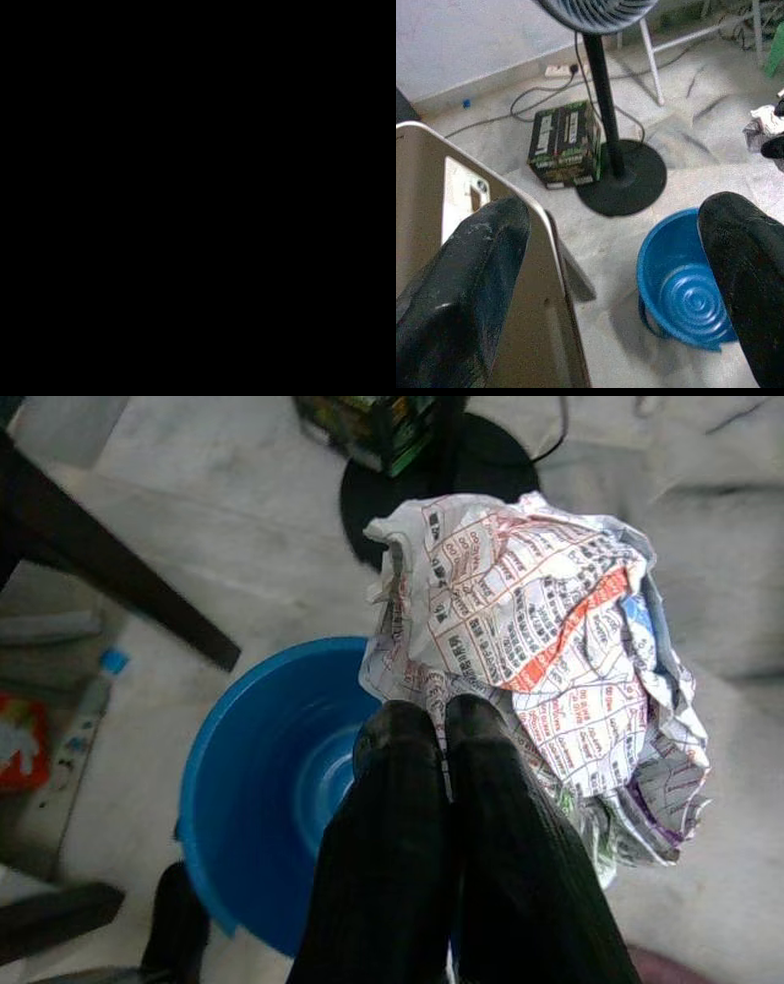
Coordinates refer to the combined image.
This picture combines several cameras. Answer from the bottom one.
In this image, the depth of the spot at pixel 411,563 is roughly 12 centimetres.
Between the bucket at pixel 265,776 and the spot at pixel 234,707, the one that comes first in depth is the spot at pixel 234,707.
The spot at pixel 125,947 lies at roughly 62 centimetres from the camera.
